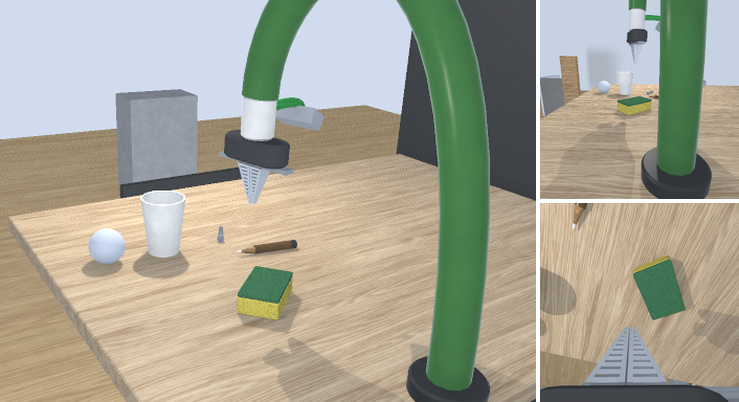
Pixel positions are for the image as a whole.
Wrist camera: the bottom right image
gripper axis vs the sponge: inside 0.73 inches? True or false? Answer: false
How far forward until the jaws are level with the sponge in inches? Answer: approximately 4.1 inches
